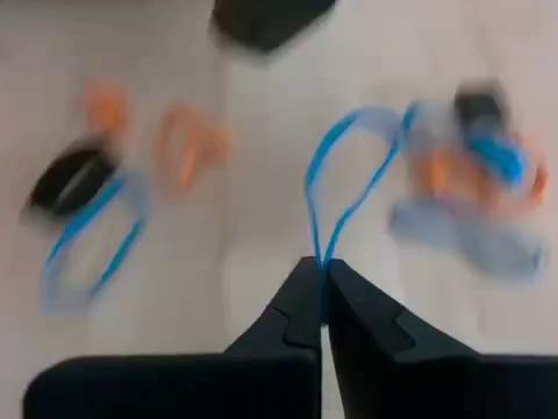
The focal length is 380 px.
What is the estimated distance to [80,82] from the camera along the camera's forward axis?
0.249 meters

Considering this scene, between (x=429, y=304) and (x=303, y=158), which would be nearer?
(x=429, y=304)

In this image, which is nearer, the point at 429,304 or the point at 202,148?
the point at 429,304

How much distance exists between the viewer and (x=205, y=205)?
0.712 feet

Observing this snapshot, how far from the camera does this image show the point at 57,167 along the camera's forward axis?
8.13 inches

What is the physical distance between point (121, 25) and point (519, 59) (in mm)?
269

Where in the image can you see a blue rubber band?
(349, 163)

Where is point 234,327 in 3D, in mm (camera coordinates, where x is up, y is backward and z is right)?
(-60, -194, -23)

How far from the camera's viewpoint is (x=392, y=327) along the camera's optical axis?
2.63 inches

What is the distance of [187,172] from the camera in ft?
0.735

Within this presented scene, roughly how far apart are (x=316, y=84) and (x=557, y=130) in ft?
0.491

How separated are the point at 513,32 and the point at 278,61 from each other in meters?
0.160

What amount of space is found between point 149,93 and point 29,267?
0.123 m

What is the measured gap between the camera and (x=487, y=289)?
7.65 inches

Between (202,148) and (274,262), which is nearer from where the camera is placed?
(274,262)

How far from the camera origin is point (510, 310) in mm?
191

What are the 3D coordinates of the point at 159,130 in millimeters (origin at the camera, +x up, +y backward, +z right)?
(48, -234, -73)

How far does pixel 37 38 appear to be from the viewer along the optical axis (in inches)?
10.32
